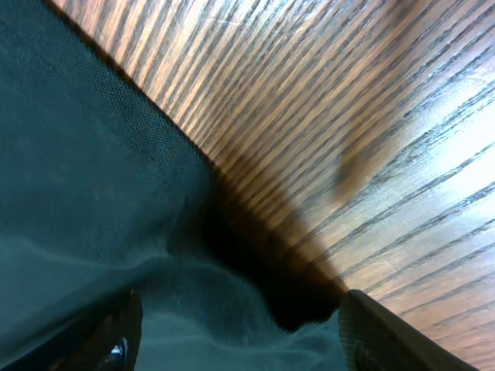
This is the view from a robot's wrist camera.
**How far to go forward till I'm level with the fabric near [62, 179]? Answer in a sentence.**
Along the tool axis, the fabric sits beyond the tool tip by 2.0 inches.

**Which horizontal and vertical shift centers the end effector on the fabric? Answer in a sentence.**
Pointing the fingers straight at the fabric calls for a shift of 2.8 inches left and 0.7 inches up.

